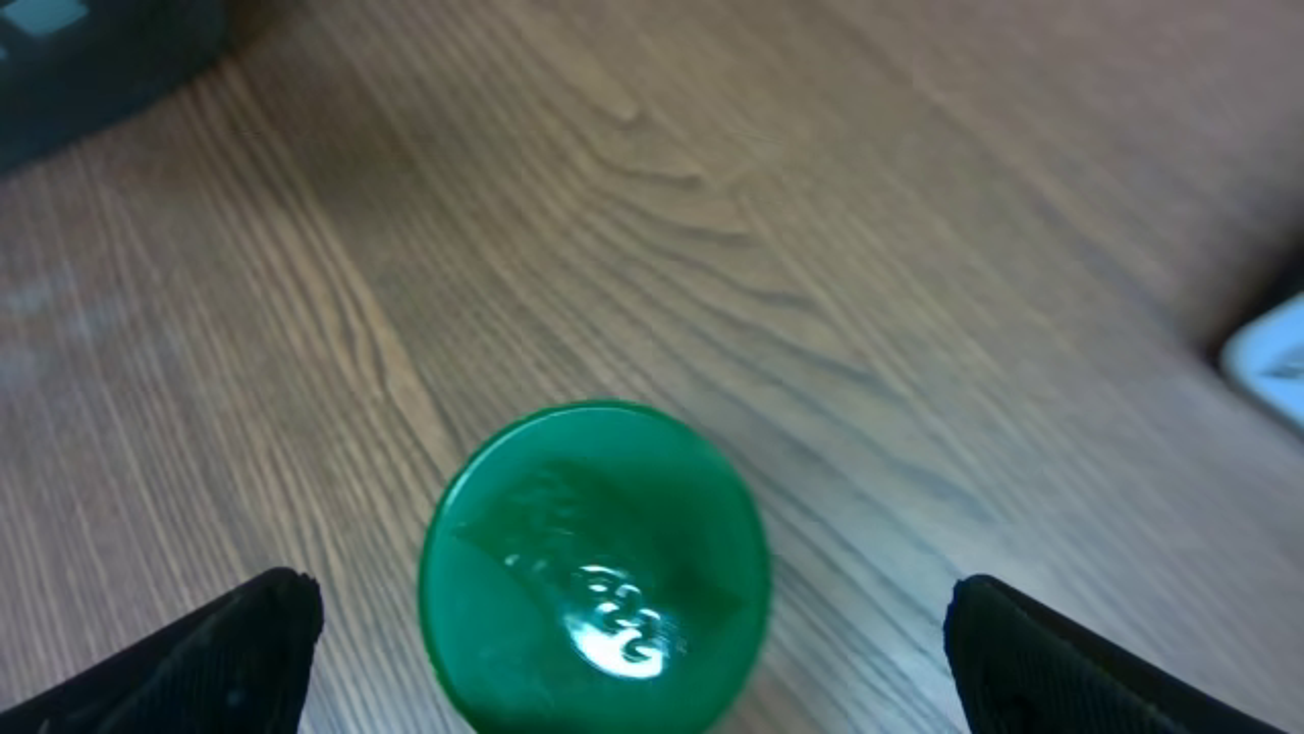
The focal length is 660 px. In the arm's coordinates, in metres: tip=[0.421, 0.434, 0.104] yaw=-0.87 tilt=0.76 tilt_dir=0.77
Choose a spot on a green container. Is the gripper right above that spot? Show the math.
Green container: pixel (595, 590)
Where the gripper would land: (653, 604)
Gap right in the picture: about -0.010 m
Gap up in the picture: about 0.002 m
Picture right, in the arm's axes = (cos(yaw), sin(yaw)) = (cos(-0.87), sin(-0.87)) = (0.645, -0.764)
Picture up, in the arm's axes = (-sin(yaw), cos(yaw)) = (0.764, 0.645)
Move = gap right * picture right + gap up * picture up = -0.010 * (0.645, -0.764) + 0.002 * (0.764, 0.645) = (-0.005, 0.009) m
New position = tip + move = (0.421, 0.434) + (-0.005, 0.009) = (0.416, 0.443) m
Length of the move = sqrt((-0.005)^2 + 0.009^2) = 0.010 m
Lined up (within 0.02 m)? 0.010 < 0.02, so yes
